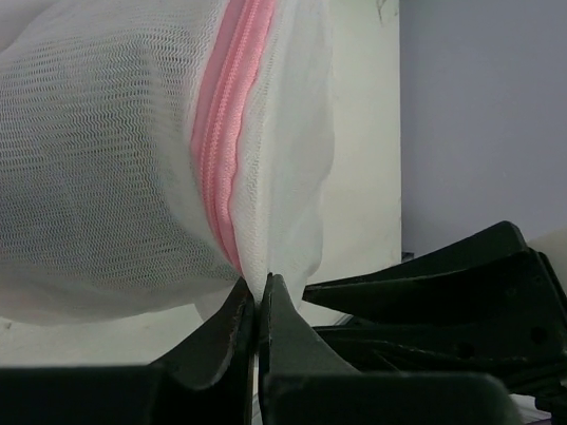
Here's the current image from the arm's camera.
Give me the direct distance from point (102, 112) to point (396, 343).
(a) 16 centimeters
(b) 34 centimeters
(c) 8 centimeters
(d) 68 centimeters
a
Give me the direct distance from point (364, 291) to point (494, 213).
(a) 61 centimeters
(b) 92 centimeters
a
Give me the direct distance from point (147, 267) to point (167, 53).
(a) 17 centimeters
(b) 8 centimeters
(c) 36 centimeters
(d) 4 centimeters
b
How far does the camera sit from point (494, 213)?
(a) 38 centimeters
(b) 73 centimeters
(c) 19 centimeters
b
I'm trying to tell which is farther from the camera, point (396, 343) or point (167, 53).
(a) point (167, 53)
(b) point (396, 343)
b
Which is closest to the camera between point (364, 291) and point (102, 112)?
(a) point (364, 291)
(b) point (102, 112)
b
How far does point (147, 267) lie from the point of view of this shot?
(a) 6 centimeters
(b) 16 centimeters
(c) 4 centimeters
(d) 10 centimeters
b
